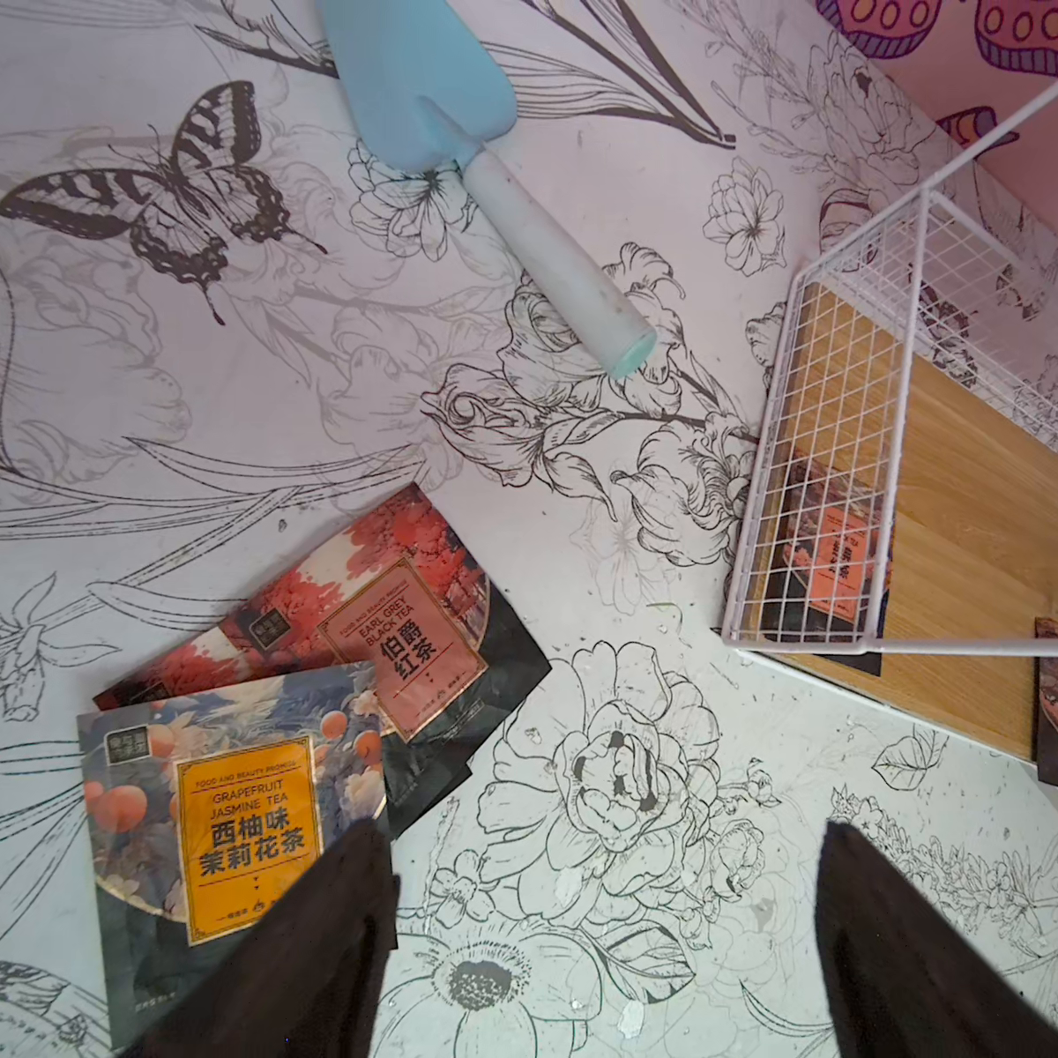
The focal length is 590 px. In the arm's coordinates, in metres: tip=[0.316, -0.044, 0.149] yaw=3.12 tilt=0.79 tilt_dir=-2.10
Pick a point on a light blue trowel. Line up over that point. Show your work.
Light blue trowel: pixel (488, 156)
Going straight down, the gripper lands at: (440, 740)
Gap right in the picture ≈ 0.005 m
Gap up in the picture ≈ 0.217 m
Picture right, in the arm's axes = (cos(yaw), sin(yaw)) = (cos(3.12), sin(3.12)) = (-1.000, 0.022)
Picture up, in the arm's axes = (-sin(yaw), cos(yaw)) = (-0.022, -1.000)
Move = gap right · picture right + gap up · picture up = 0.005 · (-1.000, 0.022) + 0.217 · (-0.022, -1.000) = (-0.010, -0.217) m
New position = tip + move = (0.316, -0.044) + (-0.010, -0.217) = (0.306, -0.261) m
Distance to move = √((-0.010)² + (-0.217)²) = 0.217 m
Lined up to begin with (within 0.02 m)? 0.217 ≥ 0.02, so no
